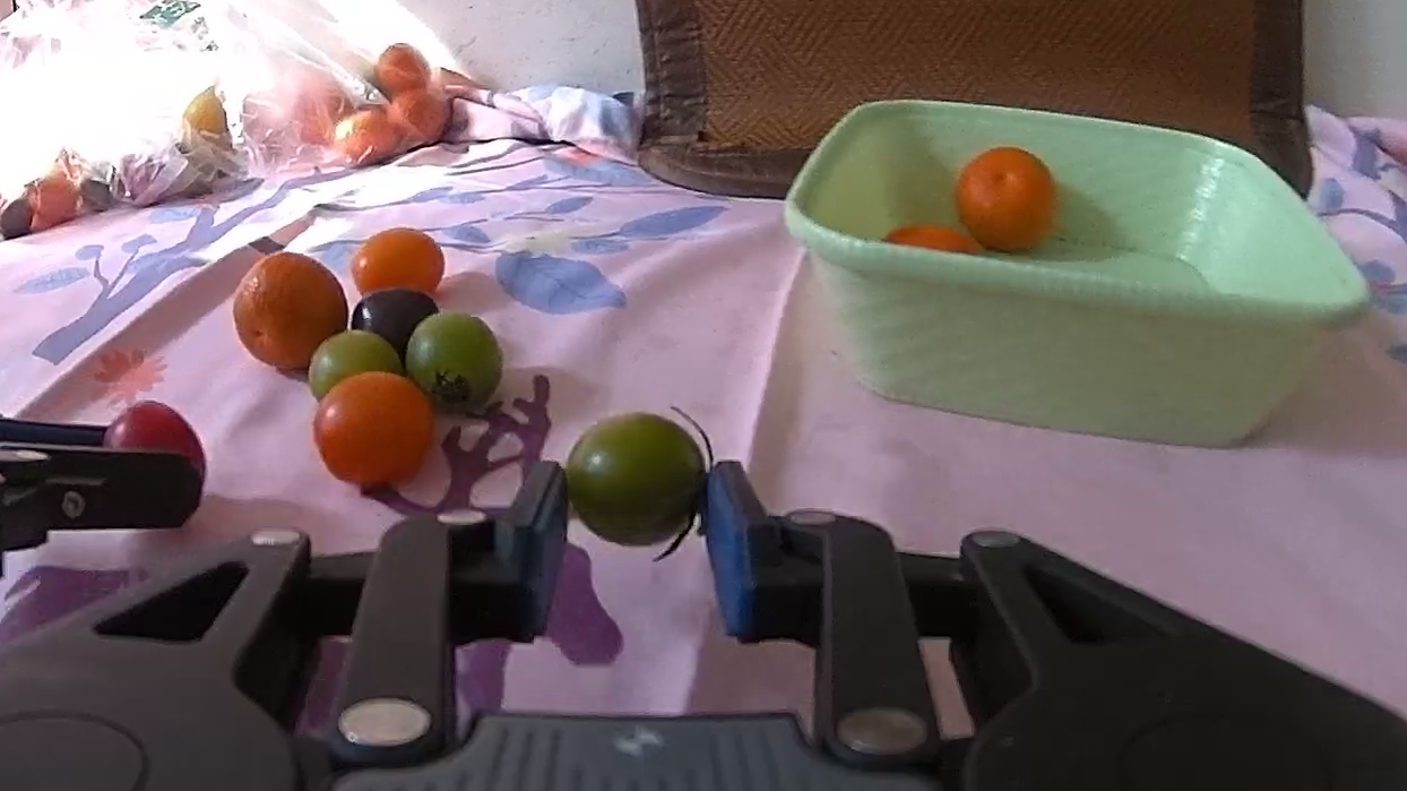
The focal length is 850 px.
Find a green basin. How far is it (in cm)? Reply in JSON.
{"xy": [1082, 350], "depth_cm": 19.3}
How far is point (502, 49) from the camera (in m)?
0.532
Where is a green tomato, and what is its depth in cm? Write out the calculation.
Position in the image: (636, 480)
Edges: (617, 545), (650, 413)
Span in pixels = sqrt((650 - 617)**2 + (545 - 413)**2) = 136 px
True span ~ 2.4 cm
Depth = focal length * true span / span in pixels = 850 * 2.4 / 136 = 15.0 cm
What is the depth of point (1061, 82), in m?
0.408
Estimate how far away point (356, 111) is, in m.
0.490
